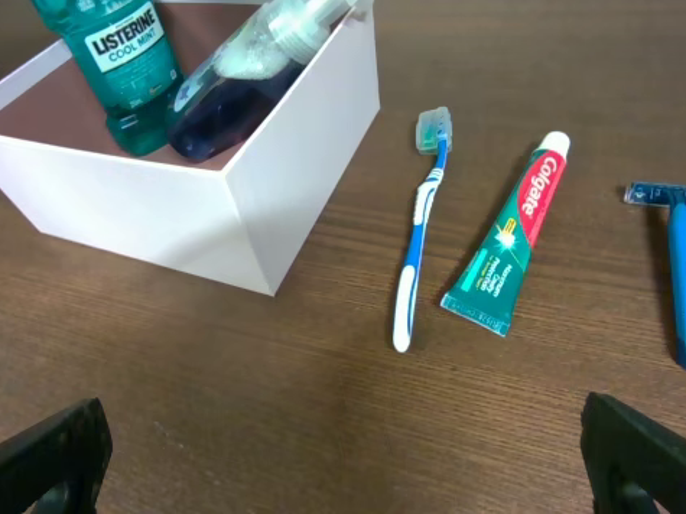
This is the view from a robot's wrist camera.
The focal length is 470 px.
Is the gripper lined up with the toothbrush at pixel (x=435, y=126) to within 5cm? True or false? false
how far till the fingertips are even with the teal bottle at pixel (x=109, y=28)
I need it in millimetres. 272mm ahead.
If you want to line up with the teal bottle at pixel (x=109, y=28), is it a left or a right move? Left, no doubt.
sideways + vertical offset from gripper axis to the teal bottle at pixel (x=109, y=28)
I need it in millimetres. Move the gripper 152mm to the left and 79mm up.
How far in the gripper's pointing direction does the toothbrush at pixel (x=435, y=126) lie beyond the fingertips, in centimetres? About 26.1cm, forward only.
